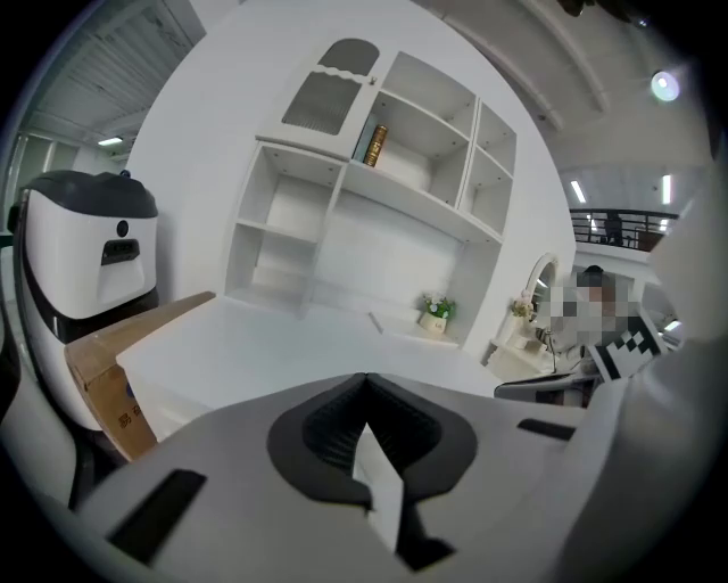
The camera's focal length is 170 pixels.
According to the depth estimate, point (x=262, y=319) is 0.441 meters from the camera.
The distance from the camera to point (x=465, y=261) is 0.797 meters.
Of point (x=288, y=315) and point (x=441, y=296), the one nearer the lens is point (x=288, y=315).
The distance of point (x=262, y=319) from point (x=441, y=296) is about 0.792 meters.
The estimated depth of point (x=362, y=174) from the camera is 0.487 meters.
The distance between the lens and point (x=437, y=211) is 0.582 meters.
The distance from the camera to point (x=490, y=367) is 1.058 meters.
